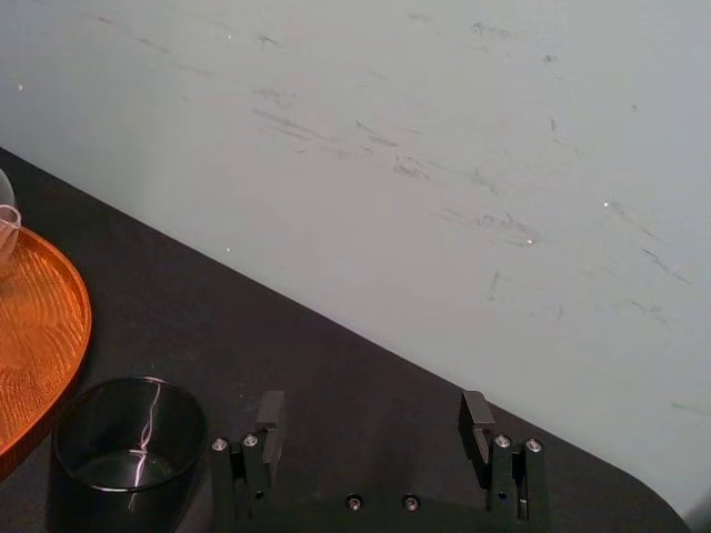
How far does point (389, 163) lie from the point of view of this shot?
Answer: Around 37.7 centimeters.
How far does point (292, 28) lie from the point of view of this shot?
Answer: Around 36.5 centimeters.
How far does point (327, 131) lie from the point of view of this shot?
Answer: Around 38.5 centimeters.
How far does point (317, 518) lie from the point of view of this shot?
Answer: Around 12.0 centimeters.
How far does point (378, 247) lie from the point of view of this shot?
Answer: Around 40.5 centimeters.
